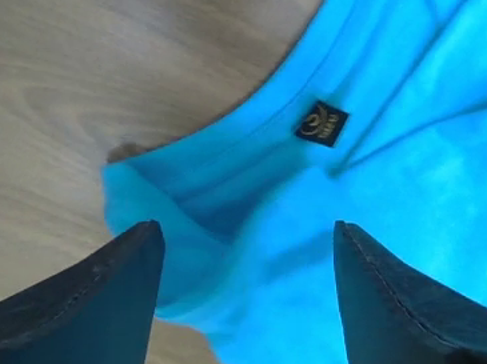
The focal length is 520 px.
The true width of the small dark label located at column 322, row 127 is 0.6 inches.
